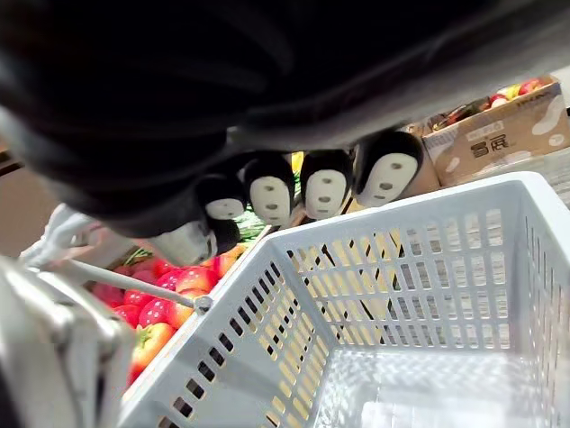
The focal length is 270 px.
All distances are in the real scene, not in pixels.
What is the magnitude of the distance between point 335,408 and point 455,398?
130 mm

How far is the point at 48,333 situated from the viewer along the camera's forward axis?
0.259 ft

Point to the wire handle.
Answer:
(132,284)

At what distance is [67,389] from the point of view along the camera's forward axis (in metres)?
0.079

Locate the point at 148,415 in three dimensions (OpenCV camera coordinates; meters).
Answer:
(-0.097, 0.143, 0.184)

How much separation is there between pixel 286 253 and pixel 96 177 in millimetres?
266

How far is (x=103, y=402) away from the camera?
0.093 meters

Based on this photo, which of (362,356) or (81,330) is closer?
(81,330)

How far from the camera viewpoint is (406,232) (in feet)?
0.895

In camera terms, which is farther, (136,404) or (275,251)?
(275,251)

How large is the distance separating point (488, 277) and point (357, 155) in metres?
0.253

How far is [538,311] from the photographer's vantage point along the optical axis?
201 millimetres

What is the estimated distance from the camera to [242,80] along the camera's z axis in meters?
0.056

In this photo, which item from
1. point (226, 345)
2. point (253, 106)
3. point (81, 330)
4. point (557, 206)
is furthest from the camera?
point (226, 345)

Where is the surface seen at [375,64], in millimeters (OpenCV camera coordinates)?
(18, -30, 56)

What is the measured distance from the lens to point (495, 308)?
0.898 ft

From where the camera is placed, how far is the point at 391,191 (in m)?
0.097
